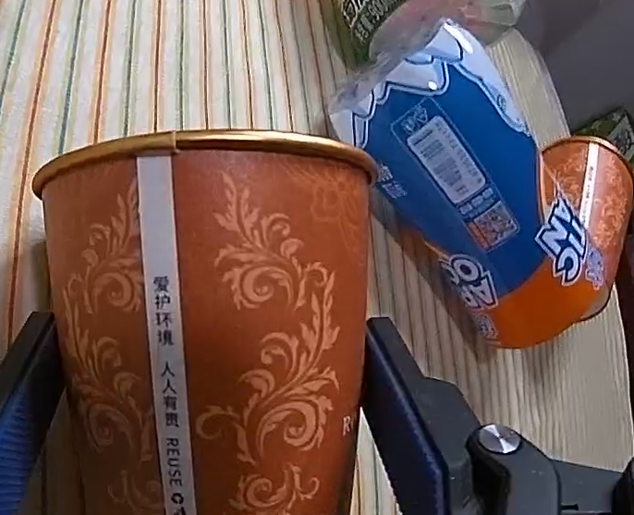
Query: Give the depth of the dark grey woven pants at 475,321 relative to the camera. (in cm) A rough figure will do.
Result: Not in this picture.
